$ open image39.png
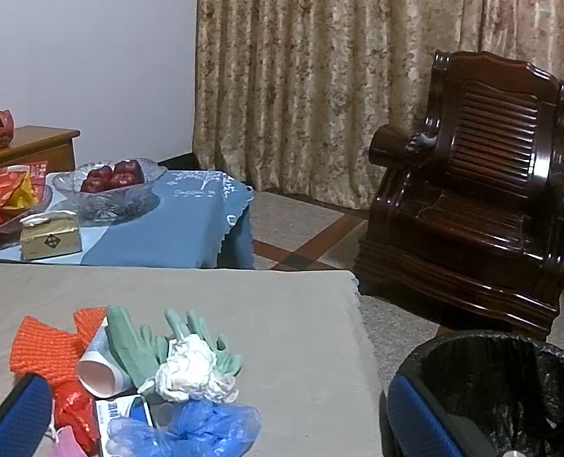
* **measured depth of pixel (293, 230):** 2.10m.
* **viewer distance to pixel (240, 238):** 1.29m.
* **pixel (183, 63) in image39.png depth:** 2.53m.
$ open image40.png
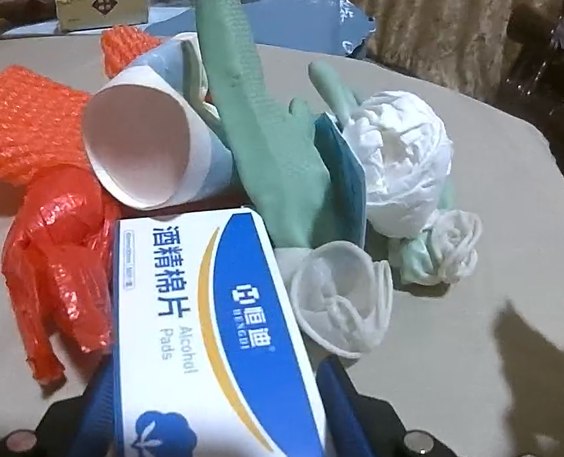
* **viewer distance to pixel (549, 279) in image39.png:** 1.16m.
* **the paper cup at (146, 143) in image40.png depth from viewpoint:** 0.14m.
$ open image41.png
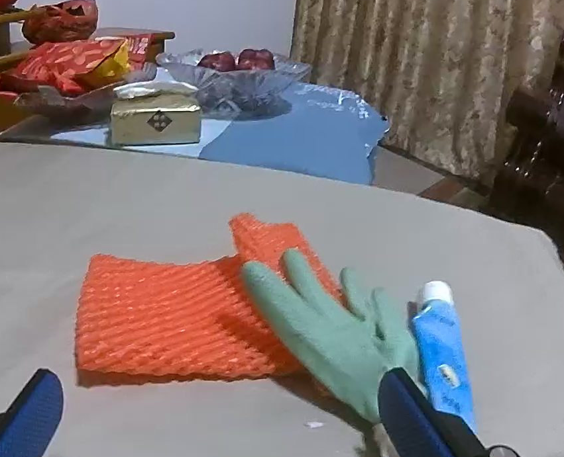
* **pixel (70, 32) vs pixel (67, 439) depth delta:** 0.91m.
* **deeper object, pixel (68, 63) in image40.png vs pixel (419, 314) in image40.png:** Pixel (68, 63) in image40.png.
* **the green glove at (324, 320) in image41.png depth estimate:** 0.23m.
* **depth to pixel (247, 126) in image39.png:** 2.59m.
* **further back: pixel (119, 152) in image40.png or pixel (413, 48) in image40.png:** Pixel (413, 48) in image40.png.
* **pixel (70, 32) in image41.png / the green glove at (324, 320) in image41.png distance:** 1.30m.
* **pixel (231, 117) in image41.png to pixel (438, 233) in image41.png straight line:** 0.40m.
